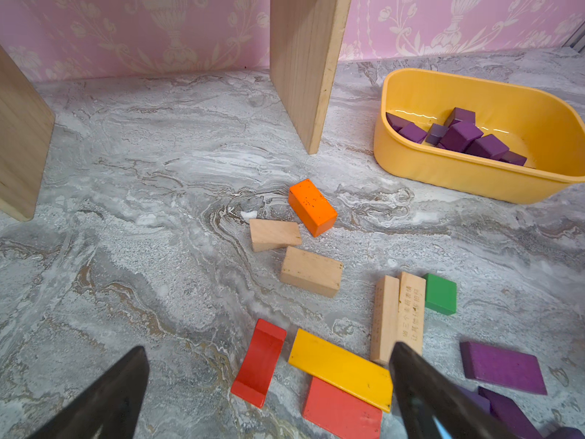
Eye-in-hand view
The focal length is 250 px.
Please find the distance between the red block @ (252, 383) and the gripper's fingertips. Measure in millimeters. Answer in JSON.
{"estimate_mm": 142}
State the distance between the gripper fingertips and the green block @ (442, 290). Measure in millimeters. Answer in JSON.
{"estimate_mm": 240}
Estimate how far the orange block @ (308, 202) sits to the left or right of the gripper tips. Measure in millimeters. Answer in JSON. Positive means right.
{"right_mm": 45}
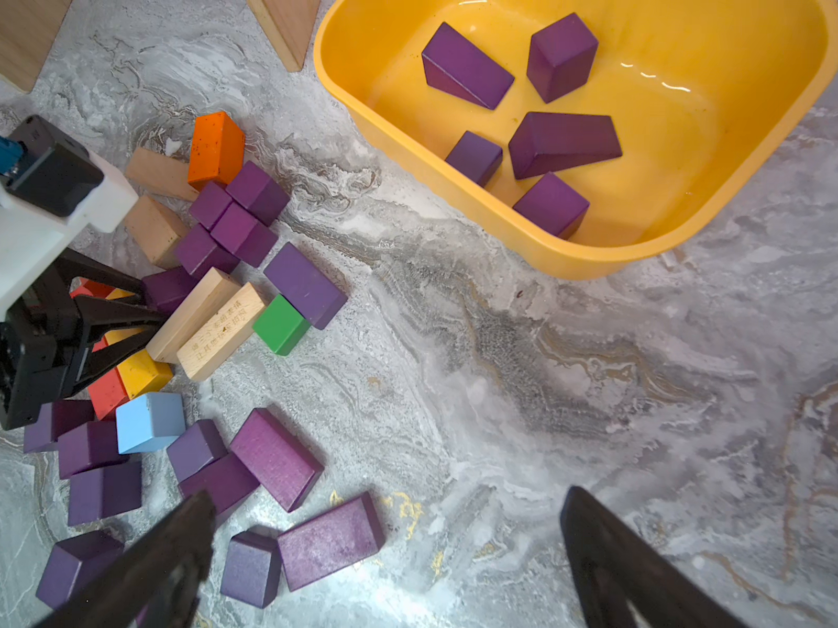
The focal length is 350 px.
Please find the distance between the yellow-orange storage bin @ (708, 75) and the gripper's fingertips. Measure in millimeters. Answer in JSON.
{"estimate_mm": 279}
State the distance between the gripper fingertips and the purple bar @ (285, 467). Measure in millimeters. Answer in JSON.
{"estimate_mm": 147}
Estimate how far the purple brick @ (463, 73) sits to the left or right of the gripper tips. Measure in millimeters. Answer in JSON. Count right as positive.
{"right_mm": 55}
